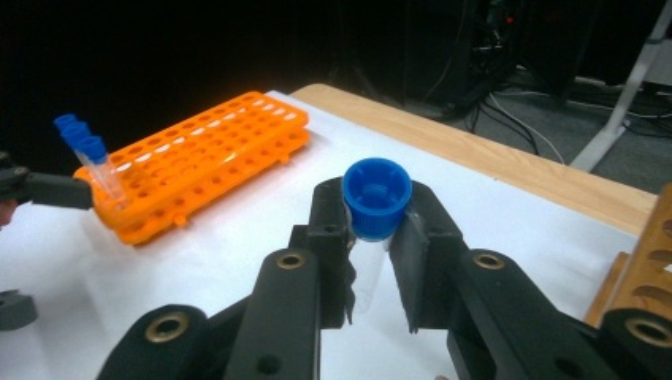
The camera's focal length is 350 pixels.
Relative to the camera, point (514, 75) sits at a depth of 193.7 cm.
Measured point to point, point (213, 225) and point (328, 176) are 13.6 cm apart.
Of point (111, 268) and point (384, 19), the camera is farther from point (384, 19).
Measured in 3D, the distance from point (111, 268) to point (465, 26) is 144.9 cm.
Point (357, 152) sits 42.9 cm from the camera.
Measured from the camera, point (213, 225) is 35.4 cm away.
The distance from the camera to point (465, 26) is 135.2 cm.
